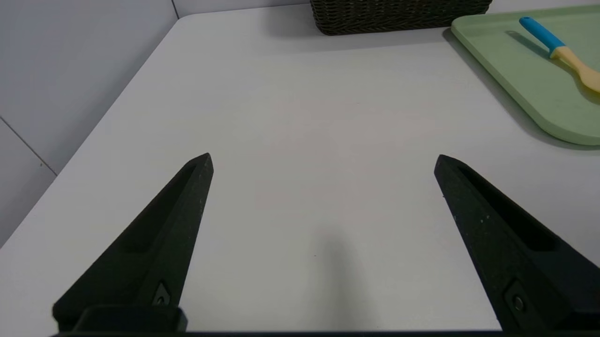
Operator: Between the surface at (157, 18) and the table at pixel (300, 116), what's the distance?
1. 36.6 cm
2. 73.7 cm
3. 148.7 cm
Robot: 1. 36.6 cm
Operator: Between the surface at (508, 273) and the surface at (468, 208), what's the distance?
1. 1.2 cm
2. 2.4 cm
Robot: 2. 2.4 cm
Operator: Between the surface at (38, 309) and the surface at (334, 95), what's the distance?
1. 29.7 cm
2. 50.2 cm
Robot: 1. 29.7 cm
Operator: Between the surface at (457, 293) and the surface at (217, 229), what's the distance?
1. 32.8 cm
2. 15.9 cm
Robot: 2. 15.9 cm
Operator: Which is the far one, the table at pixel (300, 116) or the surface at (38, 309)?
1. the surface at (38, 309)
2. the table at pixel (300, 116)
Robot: 2. the table at pixel (300, 116)
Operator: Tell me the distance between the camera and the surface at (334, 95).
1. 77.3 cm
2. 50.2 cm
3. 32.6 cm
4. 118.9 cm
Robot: 3. 32.6 cm
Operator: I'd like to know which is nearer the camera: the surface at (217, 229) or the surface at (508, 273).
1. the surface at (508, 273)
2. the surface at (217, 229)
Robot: 1. the surface at (508, 273)
